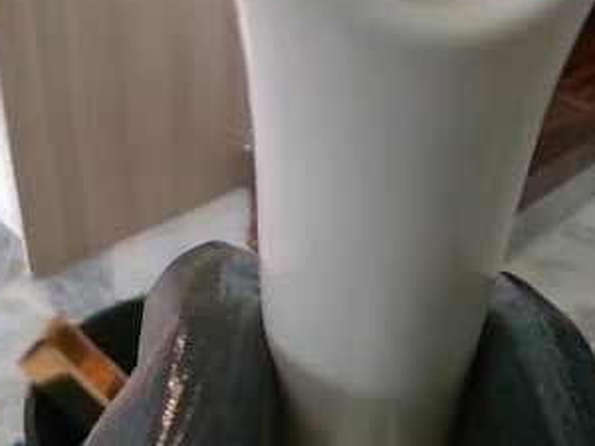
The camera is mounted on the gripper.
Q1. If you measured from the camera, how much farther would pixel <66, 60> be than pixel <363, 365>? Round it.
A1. Approximately 1.09 metres

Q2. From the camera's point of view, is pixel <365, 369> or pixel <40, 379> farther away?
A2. Pixel <40, 379>

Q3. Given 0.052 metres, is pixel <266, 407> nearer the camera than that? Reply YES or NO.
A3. NO

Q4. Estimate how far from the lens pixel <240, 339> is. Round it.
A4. Approximately 0.08 metres

